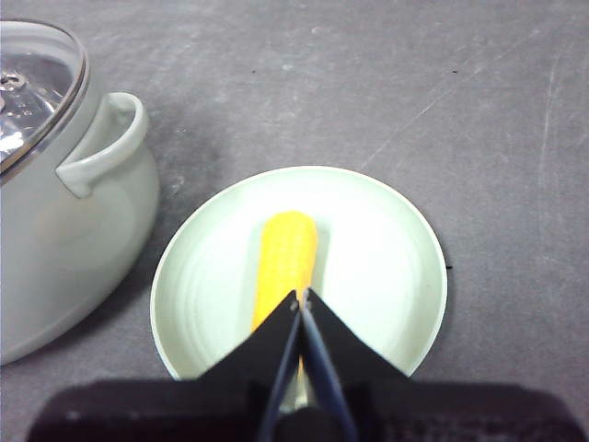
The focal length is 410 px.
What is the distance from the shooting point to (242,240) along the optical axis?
33.3 centimetres

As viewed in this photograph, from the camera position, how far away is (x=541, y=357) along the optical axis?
253mm

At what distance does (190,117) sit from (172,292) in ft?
0.760

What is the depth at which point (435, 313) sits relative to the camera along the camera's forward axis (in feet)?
0.831

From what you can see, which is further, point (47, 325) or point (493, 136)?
point (493, 136)

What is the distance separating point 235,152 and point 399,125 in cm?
16.3

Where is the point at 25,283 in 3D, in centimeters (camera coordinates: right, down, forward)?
(-16.0, 3.7, 24.2)

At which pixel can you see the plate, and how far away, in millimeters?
(386, 248), 310 millimeters

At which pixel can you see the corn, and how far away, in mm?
[287, 263], 271 mm

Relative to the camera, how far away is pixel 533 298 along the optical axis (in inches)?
10.90

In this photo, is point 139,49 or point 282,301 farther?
point 139,49

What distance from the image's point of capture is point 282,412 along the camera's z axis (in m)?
0.091

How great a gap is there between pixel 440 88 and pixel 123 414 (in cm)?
44.0

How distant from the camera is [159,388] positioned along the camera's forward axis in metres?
0.056

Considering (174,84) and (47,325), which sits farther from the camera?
(174,84)

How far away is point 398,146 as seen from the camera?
1.260 feet

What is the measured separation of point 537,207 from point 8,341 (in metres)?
0.378

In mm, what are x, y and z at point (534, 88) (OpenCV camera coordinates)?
(227, -128, 408)

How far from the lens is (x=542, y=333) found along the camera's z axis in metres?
0.262
